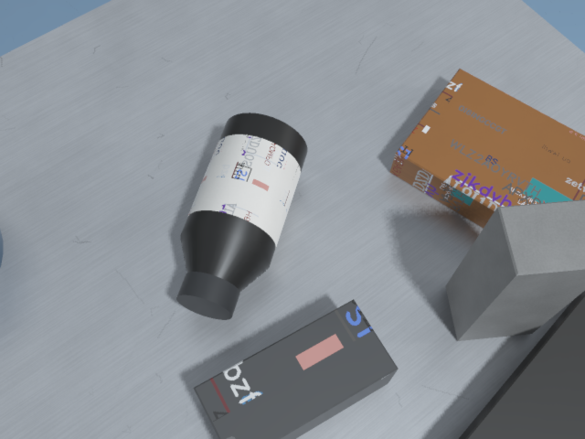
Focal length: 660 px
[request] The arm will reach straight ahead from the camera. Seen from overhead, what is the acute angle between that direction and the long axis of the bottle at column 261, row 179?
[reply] 13°
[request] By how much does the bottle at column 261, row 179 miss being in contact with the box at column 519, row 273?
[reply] 9.5 cm
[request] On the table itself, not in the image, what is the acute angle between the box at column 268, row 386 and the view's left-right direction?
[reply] 30°
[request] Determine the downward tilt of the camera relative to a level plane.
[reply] 64°
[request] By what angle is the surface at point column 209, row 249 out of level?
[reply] 31°
